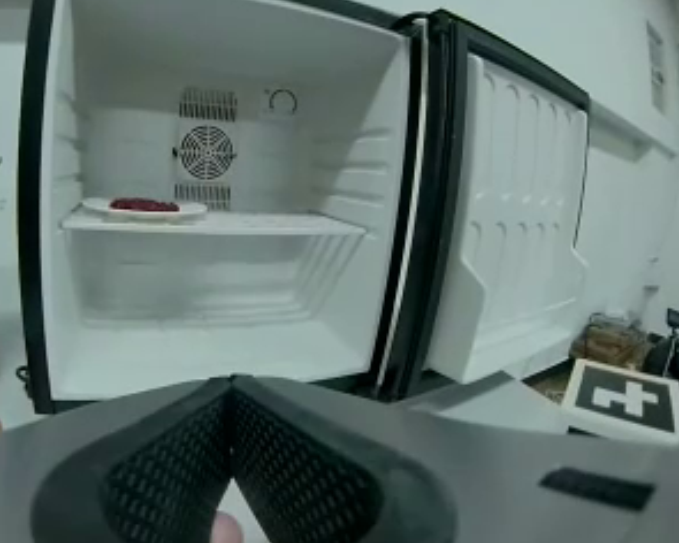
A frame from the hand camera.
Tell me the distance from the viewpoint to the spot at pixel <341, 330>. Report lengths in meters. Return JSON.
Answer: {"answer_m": 0.509}
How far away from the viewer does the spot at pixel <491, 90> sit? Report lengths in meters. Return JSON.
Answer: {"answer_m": 0.409}
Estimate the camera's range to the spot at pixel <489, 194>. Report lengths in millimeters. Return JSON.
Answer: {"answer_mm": 452}
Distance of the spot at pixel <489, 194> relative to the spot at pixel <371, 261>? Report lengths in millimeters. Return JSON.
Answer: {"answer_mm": 174}
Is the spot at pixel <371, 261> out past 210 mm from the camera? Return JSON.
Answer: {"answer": true}
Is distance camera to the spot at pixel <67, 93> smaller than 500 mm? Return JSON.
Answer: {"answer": true}
